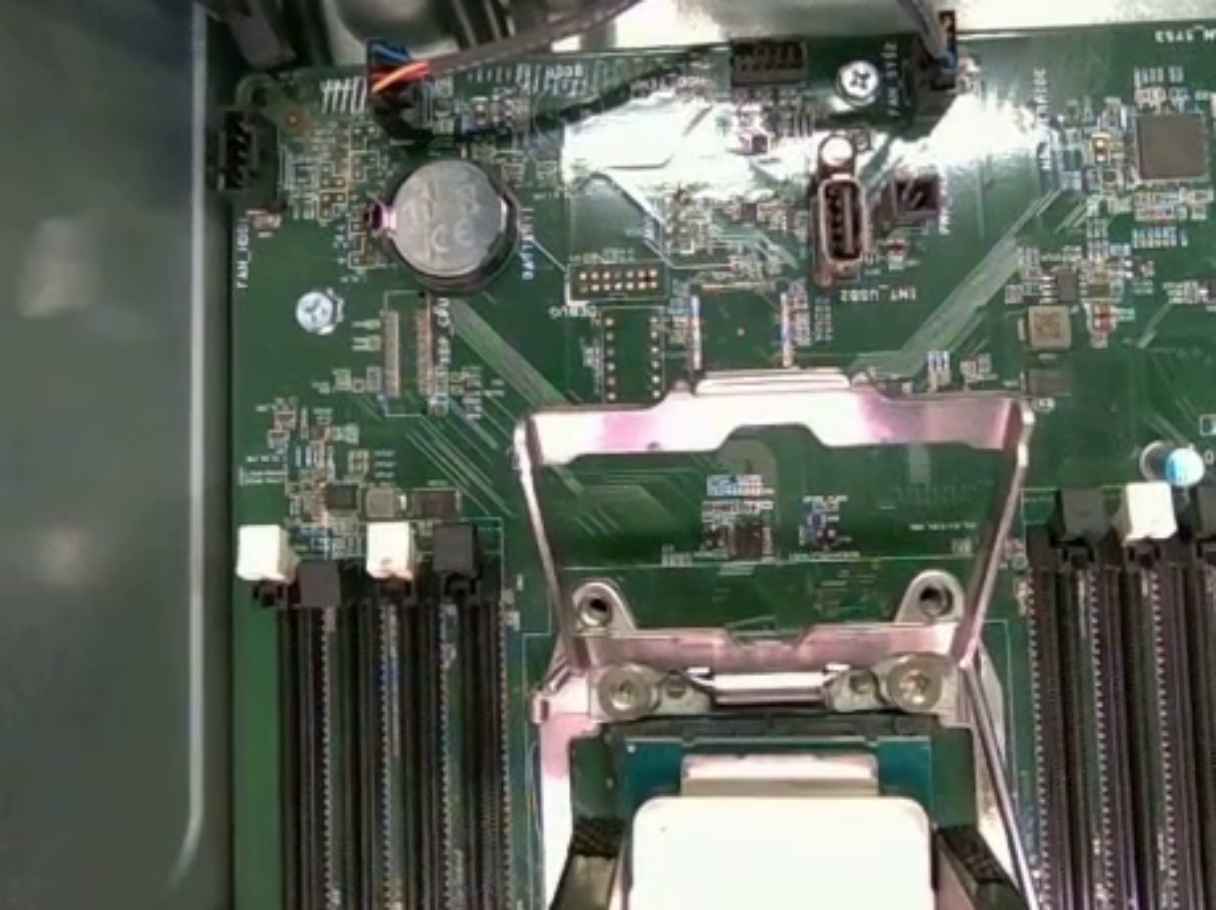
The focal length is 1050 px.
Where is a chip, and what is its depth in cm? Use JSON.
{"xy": [1172, 138], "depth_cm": 17.6}
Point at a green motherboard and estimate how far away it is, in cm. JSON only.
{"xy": [1183, 238], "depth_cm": 17.5}
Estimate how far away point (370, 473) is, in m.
0.177
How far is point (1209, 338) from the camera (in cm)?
17.4
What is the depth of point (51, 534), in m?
0.135
